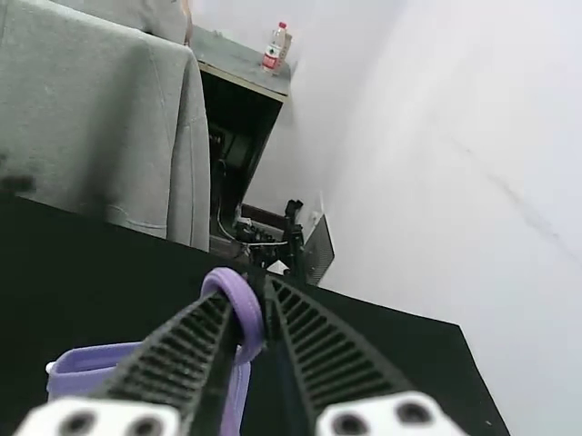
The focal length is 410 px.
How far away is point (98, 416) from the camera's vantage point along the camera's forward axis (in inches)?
2.97

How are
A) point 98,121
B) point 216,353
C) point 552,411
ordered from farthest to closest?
point 98,121
point 552,411
point 216,353

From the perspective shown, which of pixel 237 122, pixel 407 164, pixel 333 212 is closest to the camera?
pixel 407 164

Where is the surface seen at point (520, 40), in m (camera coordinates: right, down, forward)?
(0.493, -0.362, 0.856)

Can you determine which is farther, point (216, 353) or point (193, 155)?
point (193, 155)

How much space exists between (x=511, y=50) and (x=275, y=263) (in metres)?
1.067

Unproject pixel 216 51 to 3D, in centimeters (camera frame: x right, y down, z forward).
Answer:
(-28.2, -68.0, 172.0)

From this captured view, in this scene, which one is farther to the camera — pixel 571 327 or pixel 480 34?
pixel 480 34

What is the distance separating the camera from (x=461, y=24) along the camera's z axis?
1.114 meters

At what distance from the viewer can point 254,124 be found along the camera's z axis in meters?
1.934

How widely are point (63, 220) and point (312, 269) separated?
1.119 m

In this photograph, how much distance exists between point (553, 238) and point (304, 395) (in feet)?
2.245

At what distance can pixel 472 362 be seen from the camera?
672mm

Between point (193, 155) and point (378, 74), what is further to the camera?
point (378, 74)

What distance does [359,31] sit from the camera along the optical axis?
5.473ft

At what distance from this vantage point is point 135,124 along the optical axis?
0.724 metres

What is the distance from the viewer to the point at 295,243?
69.96 inches

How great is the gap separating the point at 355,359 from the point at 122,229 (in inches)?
22.04

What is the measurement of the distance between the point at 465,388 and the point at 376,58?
1.393 metres

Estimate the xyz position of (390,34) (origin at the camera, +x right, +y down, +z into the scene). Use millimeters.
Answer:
(413, -698, 1597)

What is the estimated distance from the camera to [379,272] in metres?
1.096

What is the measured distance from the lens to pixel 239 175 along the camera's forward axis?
6.895 feet

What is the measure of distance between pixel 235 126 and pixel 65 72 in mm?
1347
